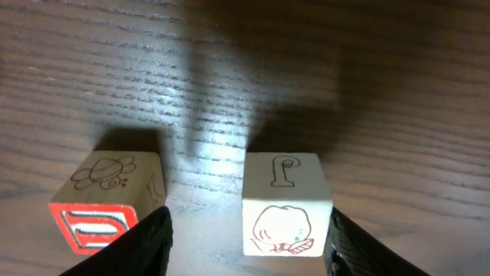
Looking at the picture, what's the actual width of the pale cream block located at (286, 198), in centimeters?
3.0cm.
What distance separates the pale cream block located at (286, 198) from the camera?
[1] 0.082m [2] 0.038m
[1]
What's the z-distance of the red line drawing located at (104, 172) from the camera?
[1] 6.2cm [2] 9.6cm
[2]
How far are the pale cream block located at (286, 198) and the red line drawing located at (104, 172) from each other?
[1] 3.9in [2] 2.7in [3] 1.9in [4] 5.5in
[2]
